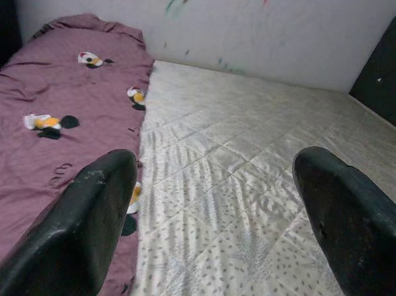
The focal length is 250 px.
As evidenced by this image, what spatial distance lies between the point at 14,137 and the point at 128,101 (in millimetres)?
338

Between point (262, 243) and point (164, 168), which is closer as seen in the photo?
point (262, 243)

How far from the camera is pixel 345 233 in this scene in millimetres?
71

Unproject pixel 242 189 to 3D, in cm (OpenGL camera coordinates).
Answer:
(11.0, -10.7, -65.0)

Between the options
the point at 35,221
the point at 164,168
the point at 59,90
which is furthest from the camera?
the point at 59,90

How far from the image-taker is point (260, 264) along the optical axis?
0.482m

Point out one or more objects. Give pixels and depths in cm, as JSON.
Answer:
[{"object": "blanket", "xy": [56, 122], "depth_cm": 67.1}]

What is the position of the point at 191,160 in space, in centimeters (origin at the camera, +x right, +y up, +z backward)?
(-2.2, -3.6, -69.8)

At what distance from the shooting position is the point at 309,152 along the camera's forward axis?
96 mm

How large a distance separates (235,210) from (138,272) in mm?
251

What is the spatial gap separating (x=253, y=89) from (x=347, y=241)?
1.268m

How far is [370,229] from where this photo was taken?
6.1 centimetres

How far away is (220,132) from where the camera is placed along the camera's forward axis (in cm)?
85.5

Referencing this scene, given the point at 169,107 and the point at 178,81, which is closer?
the point at 169,107

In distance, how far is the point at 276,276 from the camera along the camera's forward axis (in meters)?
0.468

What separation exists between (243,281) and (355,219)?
443mm

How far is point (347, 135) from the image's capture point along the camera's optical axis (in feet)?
3.518

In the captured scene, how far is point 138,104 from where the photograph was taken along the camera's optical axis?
851mm
